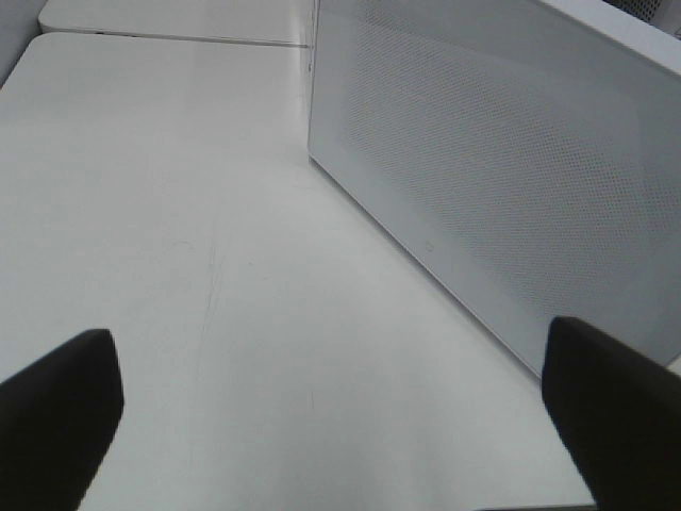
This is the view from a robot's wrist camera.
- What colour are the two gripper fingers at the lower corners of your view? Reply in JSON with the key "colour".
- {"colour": "black"}
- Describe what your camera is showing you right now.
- I'm looking at a pale, smooth surface with some faint scratches and nothing lying on it. A grey panel covered in tiny holes rises along the right side. Two dark fingers reach in from the lower left and lower right.
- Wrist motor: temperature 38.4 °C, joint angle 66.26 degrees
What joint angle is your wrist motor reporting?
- My wrist motor reports a joint angle of 66.26 degrees.
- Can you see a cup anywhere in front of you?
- No, there's no cup in view.
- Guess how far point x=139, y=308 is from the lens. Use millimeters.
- 418mm.
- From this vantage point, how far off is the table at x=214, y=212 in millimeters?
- 493mm.
